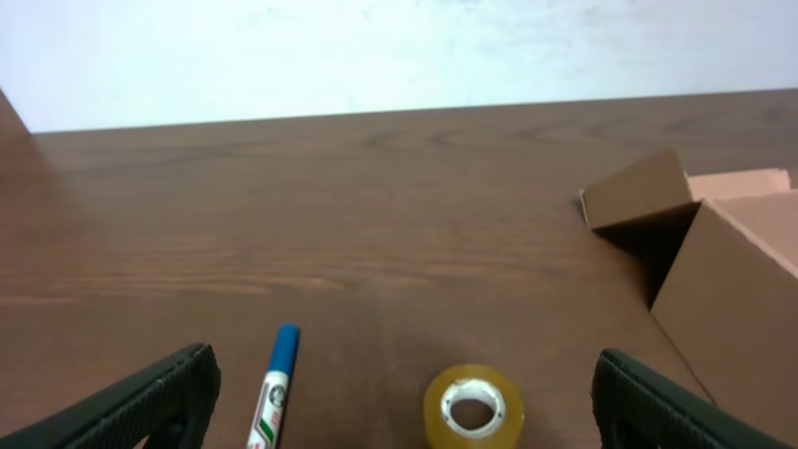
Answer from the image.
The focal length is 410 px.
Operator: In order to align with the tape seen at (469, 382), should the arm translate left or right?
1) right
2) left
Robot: 1) right
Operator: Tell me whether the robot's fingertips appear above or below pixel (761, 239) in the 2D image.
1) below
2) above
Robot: 1) below
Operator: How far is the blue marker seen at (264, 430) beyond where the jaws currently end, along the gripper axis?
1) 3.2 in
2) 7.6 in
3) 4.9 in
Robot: 1) 3.2 in
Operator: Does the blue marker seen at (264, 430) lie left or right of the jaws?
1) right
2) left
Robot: 2) left
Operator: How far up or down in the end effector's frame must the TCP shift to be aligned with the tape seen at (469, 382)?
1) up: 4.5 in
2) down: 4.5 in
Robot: 2) down: 4.5 in
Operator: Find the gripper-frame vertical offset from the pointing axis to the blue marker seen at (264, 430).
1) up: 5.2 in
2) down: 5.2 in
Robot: 2) down: 5.2 in
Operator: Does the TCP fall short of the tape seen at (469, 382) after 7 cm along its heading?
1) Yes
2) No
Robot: 1) Yes
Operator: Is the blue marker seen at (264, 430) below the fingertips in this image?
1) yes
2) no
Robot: 1) yes
